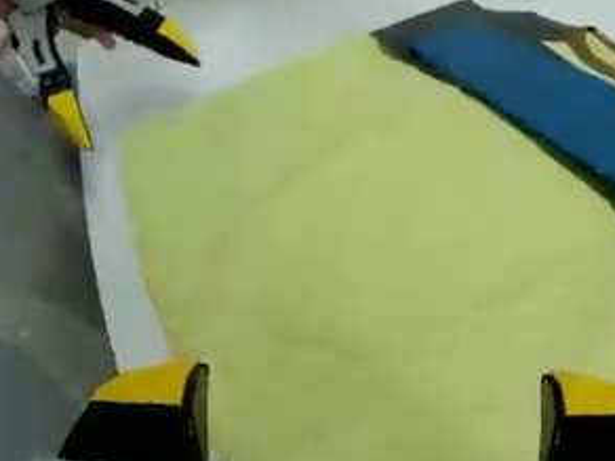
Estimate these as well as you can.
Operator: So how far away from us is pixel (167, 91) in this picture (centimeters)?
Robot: 39.1
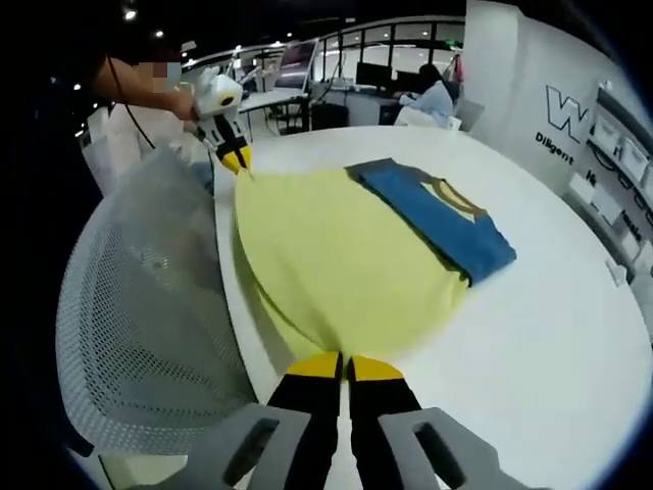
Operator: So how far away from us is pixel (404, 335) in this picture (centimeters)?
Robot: 20.5
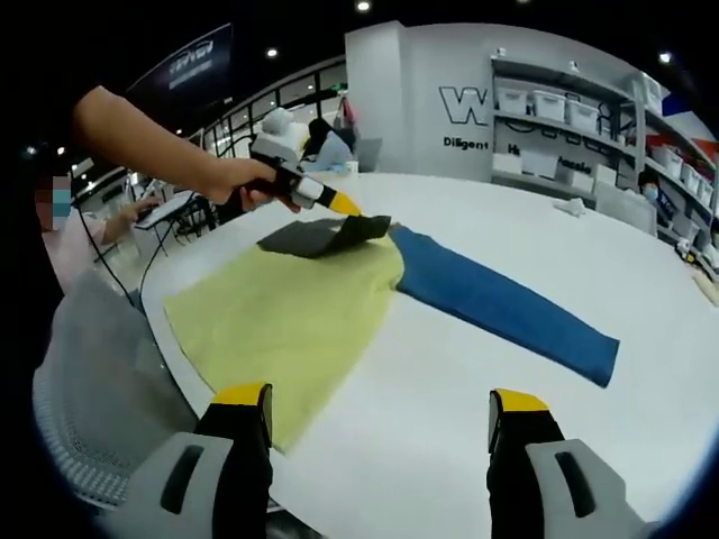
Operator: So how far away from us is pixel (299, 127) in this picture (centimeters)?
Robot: 27.3
